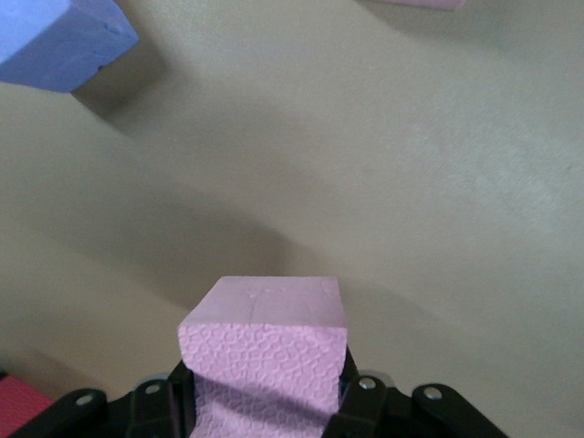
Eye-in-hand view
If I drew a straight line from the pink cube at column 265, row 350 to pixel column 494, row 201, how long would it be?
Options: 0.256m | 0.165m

0.165m

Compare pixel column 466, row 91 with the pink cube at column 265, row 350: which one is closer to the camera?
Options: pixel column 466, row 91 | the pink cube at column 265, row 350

the pink cube at column 265, row 350

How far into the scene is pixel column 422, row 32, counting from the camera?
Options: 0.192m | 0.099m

0.192m

